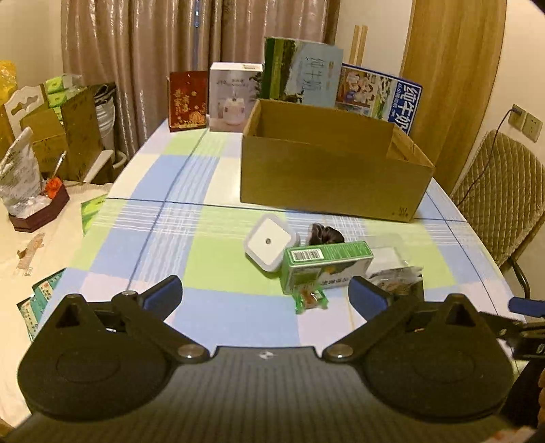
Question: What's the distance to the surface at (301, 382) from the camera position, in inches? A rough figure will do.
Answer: 2 inches

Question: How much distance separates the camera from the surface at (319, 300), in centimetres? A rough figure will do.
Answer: 30 centimetres

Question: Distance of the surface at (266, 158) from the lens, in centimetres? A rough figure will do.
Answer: 38 centimetres

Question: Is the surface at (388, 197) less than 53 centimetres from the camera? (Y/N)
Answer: Y

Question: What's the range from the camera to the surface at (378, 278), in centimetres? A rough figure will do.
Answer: 29 centimetres

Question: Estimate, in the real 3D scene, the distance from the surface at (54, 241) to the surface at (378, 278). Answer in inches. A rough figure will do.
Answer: 36 inches

